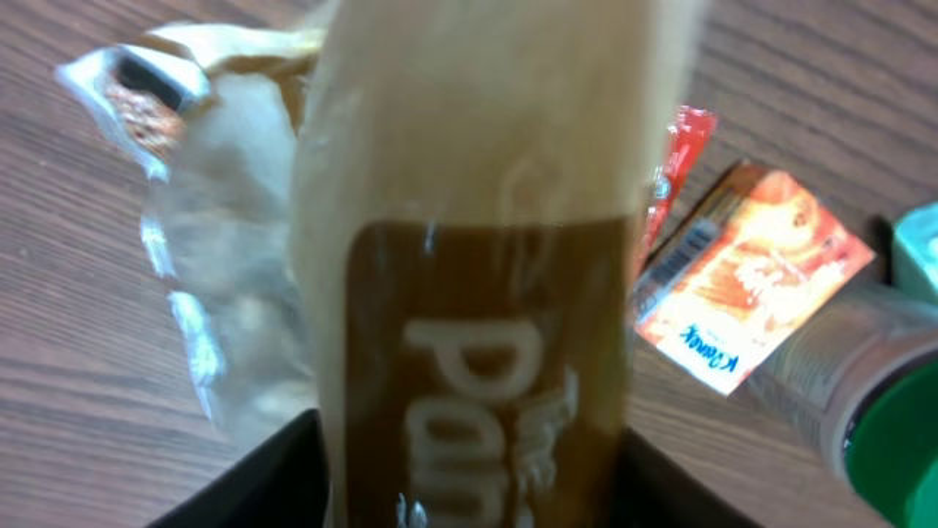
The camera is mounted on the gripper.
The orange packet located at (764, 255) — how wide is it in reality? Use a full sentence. Measured across, the orange packet located at (764, 255) comes to 7.3 centimeters.
